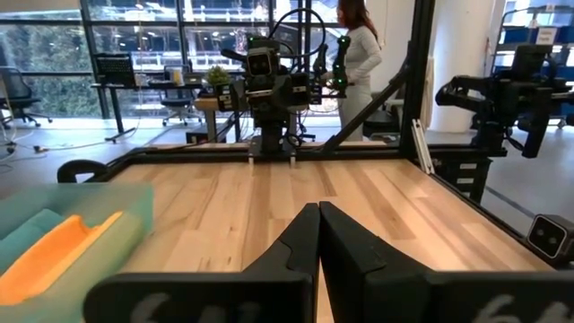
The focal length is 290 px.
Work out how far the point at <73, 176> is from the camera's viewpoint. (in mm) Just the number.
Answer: 619
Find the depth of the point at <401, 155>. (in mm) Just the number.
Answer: 771
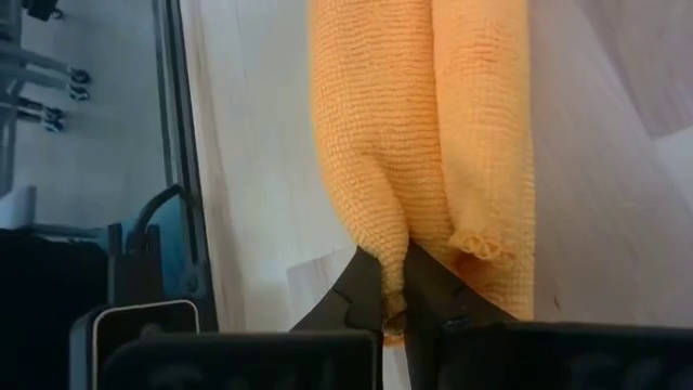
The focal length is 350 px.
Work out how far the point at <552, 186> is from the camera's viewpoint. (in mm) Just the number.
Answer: 92
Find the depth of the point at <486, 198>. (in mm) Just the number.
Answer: 83
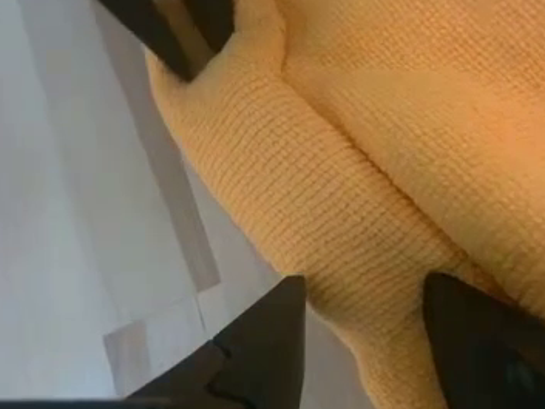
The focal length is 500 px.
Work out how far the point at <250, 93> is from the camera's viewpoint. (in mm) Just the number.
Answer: 118
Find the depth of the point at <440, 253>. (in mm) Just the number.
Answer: 102
